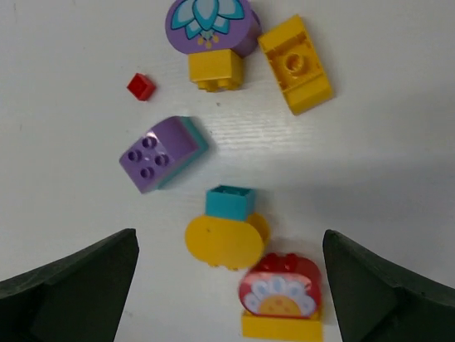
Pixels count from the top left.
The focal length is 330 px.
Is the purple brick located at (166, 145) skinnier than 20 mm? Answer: no
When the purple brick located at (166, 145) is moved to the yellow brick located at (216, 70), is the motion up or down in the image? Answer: up
